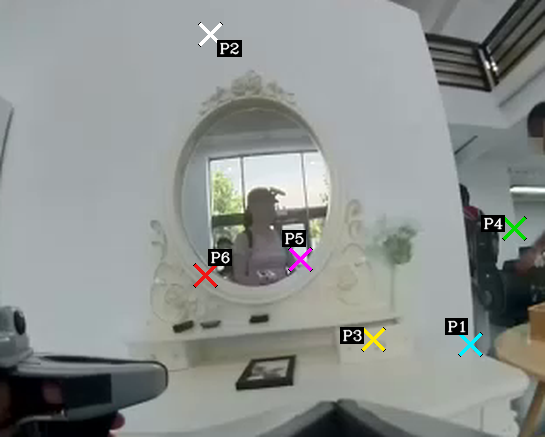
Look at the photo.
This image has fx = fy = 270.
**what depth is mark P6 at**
0.748 metres

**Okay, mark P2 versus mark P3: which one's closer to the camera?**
mark P3

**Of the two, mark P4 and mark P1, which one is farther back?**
mark P4

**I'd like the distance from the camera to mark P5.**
0.760 metres

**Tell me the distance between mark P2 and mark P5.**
0.872 metres

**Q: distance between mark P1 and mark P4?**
4.421 metres

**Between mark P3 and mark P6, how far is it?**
0.481 metres

